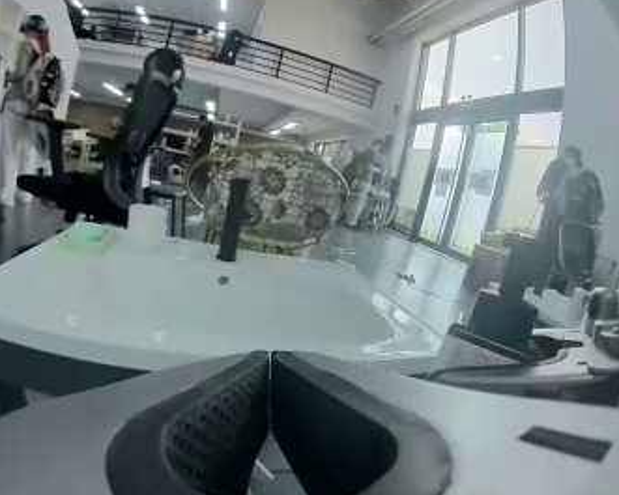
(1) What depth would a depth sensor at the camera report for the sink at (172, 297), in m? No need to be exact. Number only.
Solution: 0.4
